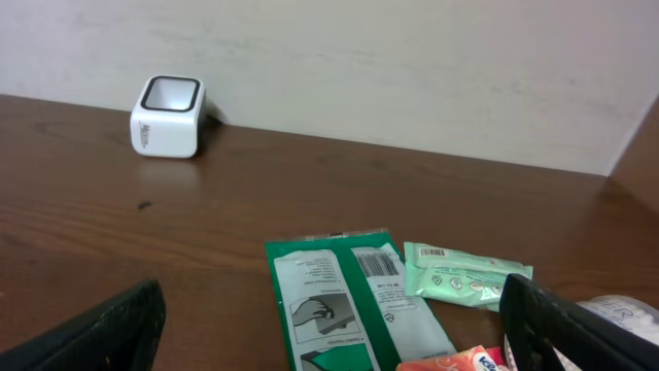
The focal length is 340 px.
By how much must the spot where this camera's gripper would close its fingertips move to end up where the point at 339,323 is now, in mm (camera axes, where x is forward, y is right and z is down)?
(170, 10, 76)

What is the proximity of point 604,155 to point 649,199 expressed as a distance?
10.2 cm

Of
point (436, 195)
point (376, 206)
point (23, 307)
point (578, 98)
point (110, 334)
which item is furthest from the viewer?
point (578, 98)

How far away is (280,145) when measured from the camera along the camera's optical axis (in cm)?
56.9

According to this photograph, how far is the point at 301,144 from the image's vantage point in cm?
58.4

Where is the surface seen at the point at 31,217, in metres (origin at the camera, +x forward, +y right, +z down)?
(0.344, -0.307, 0.035)

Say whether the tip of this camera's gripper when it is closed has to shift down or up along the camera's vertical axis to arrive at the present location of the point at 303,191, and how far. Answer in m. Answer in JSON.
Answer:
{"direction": "up", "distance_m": 0.025}

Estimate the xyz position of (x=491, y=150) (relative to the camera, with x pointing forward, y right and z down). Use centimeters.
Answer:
(62.8, 31.2, -6.2)

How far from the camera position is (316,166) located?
1.717ft

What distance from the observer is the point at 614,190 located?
0.597 metres

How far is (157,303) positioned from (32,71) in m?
0.721

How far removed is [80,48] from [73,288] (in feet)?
1.534

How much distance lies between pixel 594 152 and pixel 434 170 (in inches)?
12.92

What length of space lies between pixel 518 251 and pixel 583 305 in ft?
0.521

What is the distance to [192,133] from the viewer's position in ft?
1.548

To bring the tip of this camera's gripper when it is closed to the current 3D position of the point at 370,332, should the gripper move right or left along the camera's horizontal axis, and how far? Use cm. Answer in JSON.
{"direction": "right", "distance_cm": 3.5}

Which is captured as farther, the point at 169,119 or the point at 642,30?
the point at 642,30

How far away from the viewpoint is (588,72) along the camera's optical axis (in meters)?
0.552

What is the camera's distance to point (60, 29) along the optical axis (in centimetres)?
54.5

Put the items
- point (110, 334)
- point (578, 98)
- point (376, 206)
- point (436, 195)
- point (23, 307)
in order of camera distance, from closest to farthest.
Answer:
point (110, 334) → point (23, 307) → point (376, 206) → point (436, 195) → point (578, 98)

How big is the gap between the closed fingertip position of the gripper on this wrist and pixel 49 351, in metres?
0.061

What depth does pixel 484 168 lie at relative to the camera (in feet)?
1.968

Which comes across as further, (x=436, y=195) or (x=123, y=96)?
(x=123, y=96)

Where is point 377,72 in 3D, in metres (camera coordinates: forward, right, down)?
(0.563, 0.086, -0.187)

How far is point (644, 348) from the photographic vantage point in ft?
0.202

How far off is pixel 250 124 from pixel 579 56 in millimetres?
567

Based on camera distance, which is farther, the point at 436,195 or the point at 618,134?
the point at 618,134
